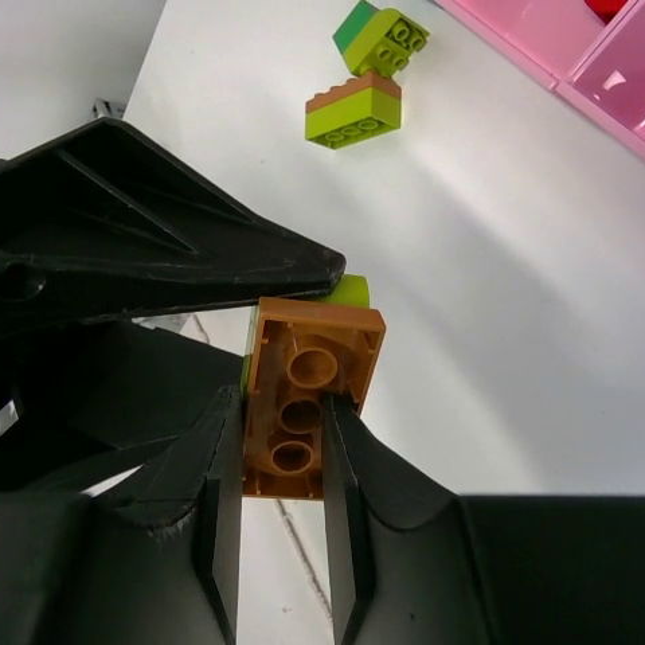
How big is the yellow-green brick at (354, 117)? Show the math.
Real size ~ 7.1 cm
Opposite edges: (305, 135), (400, 102)
Apparent size = sqrt((400 - 305)**2 + (135 - 102)**2) = 101 px
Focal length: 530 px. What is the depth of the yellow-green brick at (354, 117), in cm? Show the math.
Distance = focal length * real size / apparent size = 530 * 7.1 / 101 = 37.3 cm
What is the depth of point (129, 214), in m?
0.135
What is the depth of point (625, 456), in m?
0.252
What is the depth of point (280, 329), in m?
0.132
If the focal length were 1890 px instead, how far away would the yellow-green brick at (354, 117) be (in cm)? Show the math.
Distance = focal length * real size / apparent size = 1890 * 7.1 / 101 = 132.9 cm
